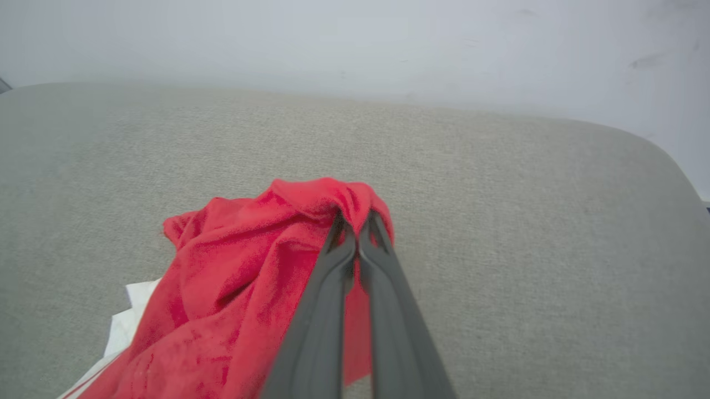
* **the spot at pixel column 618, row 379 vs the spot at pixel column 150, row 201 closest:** spot at pixel column 618, row 379
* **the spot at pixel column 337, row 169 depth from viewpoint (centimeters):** 29.2
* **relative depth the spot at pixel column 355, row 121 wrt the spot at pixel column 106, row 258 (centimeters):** 10.5
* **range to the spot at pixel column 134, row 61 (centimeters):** 55.6
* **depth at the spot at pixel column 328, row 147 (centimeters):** 31.3
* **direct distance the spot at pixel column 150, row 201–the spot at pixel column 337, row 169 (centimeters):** 19.4
